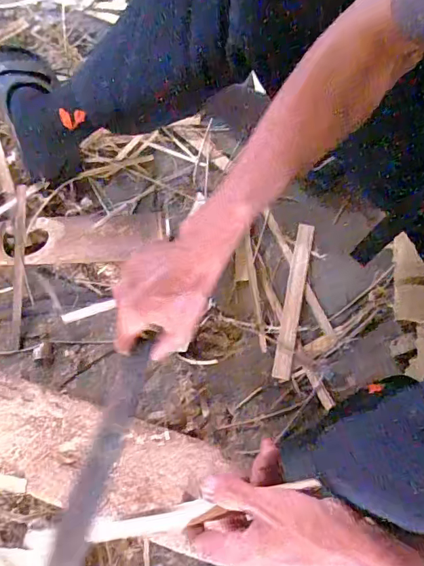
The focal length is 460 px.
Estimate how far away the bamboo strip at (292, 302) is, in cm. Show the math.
Opposite edges: (306, 224), (279, 381)
Physical size ~ 22.4 cm
Size in pixels = sqrt((306 - 279)**2 + (381 - 224)**2) = 159 px
Depth = focal length * physical size / size in pixels = 460 * 22.4 / 159 = 64.8 cm
